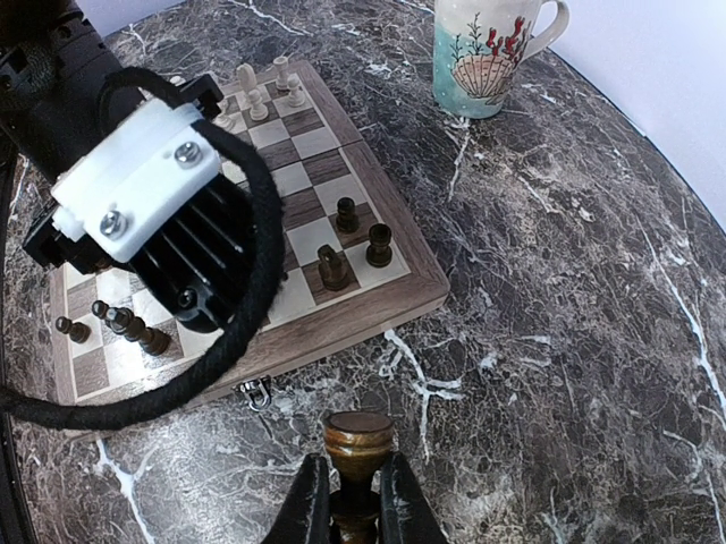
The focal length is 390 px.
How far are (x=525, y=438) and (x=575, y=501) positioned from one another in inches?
2.41

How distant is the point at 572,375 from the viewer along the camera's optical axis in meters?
0.238

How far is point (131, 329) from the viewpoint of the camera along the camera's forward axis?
0.641 ft

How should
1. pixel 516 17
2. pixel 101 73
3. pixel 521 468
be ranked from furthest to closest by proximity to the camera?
1. pixel 516 17
2. pixel 521 468
3. pixel 101 73

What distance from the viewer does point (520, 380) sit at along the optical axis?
240 millimetres

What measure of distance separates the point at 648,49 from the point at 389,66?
31.1cm

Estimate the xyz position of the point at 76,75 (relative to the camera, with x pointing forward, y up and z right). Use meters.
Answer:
(0.104, 0.072, -0.100)

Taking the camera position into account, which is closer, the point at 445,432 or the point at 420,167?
the point at 445,432

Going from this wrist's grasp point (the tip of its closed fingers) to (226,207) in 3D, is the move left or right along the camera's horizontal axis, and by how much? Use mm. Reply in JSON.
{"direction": "left", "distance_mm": 29}

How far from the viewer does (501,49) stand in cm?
26.6

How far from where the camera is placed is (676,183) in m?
0.314

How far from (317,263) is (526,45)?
0.937 ft

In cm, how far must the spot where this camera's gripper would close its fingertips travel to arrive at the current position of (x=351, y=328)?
14.3

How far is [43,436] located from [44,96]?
10.58 inches

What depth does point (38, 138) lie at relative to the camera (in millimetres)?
105

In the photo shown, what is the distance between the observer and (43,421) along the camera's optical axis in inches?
2.58

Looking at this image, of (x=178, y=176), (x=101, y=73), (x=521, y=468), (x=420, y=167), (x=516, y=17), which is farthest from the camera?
(x=420, y=167)

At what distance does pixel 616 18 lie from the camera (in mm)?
321

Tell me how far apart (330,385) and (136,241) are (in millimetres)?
186

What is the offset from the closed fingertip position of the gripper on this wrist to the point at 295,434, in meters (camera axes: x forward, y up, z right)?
(0.137, -0.050, -0.037)

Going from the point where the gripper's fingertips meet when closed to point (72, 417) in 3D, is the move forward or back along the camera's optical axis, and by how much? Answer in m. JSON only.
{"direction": "back", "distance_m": 0.026}

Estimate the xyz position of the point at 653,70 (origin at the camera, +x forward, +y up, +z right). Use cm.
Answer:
(31.2, 23.3, 34.7)

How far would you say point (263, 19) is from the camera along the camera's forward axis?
1.501ft

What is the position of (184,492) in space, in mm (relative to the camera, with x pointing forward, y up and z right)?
(212, -145, -111)

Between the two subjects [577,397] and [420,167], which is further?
[420,167]

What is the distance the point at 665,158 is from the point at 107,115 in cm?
53.0
